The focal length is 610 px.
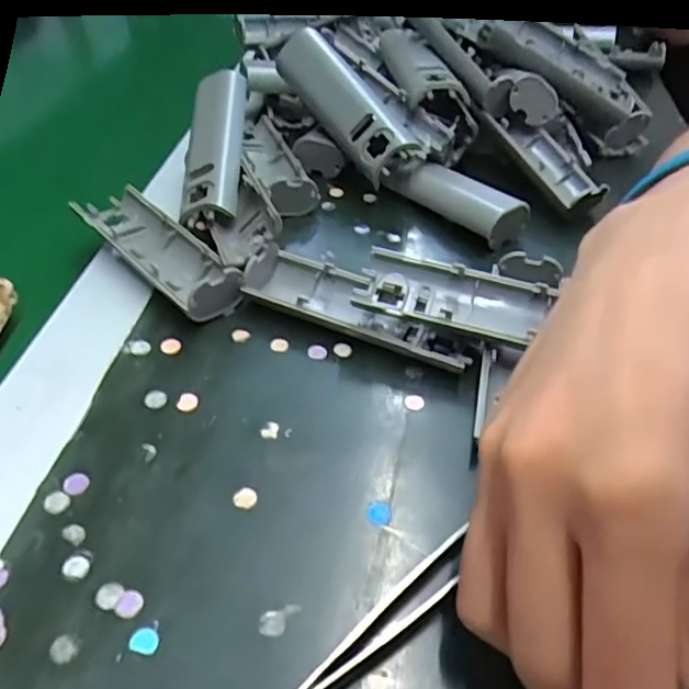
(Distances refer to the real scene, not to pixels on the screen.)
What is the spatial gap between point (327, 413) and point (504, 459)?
104 mm

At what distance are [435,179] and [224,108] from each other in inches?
4.84

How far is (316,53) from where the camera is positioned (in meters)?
0.353

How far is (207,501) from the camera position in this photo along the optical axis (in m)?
0.211

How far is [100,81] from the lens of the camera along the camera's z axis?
2.205 ft

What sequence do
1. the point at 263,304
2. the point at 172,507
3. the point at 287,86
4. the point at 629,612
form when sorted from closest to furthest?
the point at 629,612
the point at 172,507
the point at 263,304
the point at 287,86

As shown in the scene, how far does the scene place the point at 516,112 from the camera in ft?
1.162

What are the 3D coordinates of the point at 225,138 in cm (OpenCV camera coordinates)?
(-6.4, -11.0, 32.7)

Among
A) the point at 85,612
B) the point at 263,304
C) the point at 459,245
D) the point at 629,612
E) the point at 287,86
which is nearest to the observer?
the point at 629,612

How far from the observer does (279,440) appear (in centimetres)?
23.2

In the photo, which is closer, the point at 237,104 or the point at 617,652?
the point at 617,652

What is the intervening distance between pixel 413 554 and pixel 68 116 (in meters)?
0.704

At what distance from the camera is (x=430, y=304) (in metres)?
0.269

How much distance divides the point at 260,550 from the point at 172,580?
2.9 centimetres

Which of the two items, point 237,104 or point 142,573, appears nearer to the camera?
point 142,573

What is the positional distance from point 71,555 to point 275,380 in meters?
0.096

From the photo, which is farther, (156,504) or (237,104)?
(237,104)

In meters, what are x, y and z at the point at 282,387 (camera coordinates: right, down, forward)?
(-0.025, 0.018, 0.247)

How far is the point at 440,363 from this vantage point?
0.251 metres

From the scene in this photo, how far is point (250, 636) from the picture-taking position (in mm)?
182

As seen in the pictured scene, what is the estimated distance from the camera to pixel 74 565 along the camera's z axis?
0.194m

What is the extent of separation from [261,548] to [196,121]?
24.2 centimetres

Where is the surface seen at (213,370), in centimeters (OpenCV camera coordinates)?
(-5.5, 1.1, 25.3)
